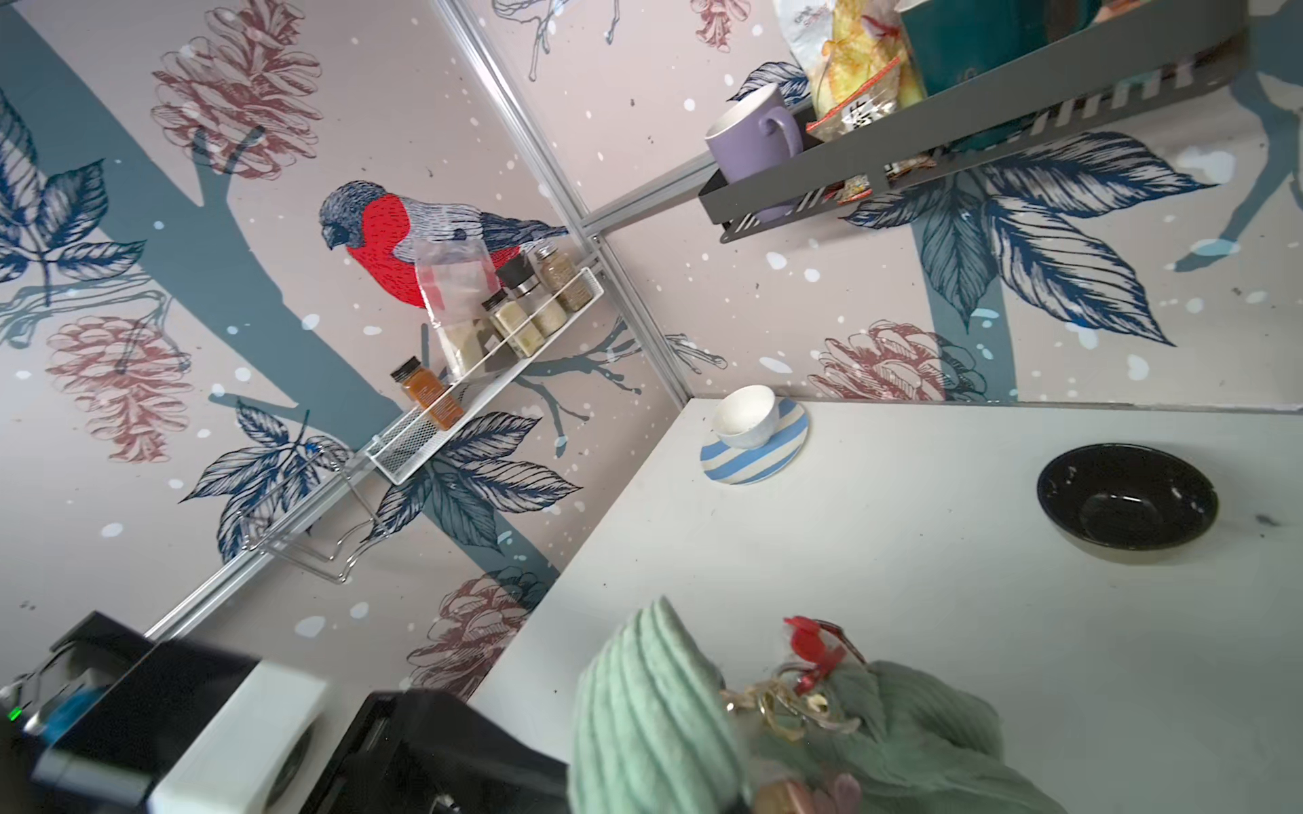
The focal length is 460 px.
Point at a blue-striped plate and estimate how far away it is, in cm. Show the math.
Location: (730, 464)
Endpoints: (703, 470), (808, 423)
Apparent size = √((808 - 703)² + (470 - 423)²) = 115 px
True size ≈ 19.5 cm
Distance from the camera = focal length × true size / apparent size = 460 × 19.5 / 115 = 78.0 cm
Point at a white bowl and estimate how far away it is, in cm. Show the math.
Location: (744, 422)
Endpoints: (713, 417), (778, 417)
Apparent size = 778 - 713 = 65 px
True size ≈ 11.7 cm
Distance from the camera = focal length × true size / apparent size = 460 × 11.7 / 65 = 82.8 cm
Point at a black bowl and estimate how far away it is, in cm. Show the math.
Location: (1124, 496)
Endpoints: (1120, 548), (1134, 445)
Apparent size = √((1134 - 1120)² + (548 - 445)²) = 104 px
True size ≈ 9.2 cm
Distance from the camera = focal length × true size / apparent size = 460 × 9.2 / 104 = 40.7 cm
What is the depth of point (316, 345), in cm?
65.7
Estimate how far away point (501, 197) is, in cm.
81.3
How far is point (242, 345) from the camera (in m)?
0.608
